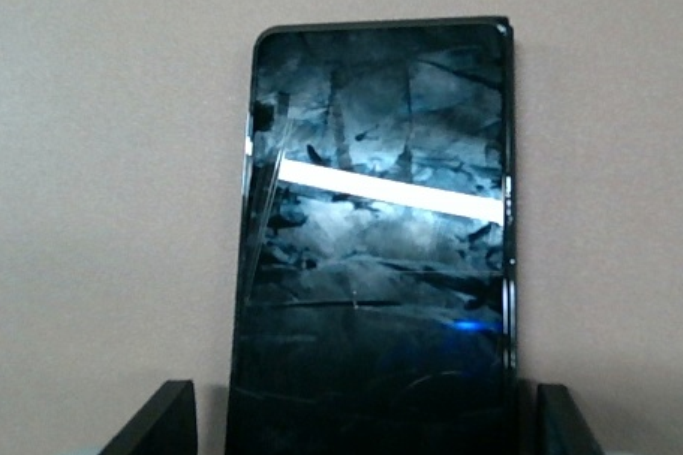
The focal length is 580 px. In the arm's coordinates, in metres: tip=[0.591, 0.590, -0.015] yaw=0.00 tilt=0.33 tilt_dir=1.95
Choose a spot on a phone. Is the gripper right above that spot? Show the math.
Phone: at (375, 247)
Spot straight below the gripper: (371, 398)
Error right in the picture: about 0.006 m
Error up in the picture: about 0.041 m
Picture right, in the arm's axes = (cos(yaw), sin(yaw)) = (cos(0.00), sin(0.00)) = (1.000, 0.000)
Picture up, in the arm's axes = (-sin(yaw), cos(yaw)) = (0.000, 1.000)
Move = error right * picture right + error up * picture up = 0.006 * (1.000, 0.000) + 0.041 * (0.000, 1.000) = (0.006, 0.041) m
Target = tip + move = (0.591, 0.590) + (0.006, 0.041) = (0.597, 0.631) m
Distance to move = sqrt(0.006^2 + 0.041^2) = 0.041 m
Lined up (within 0.02 m)? 0.041 >= 0.02, so no
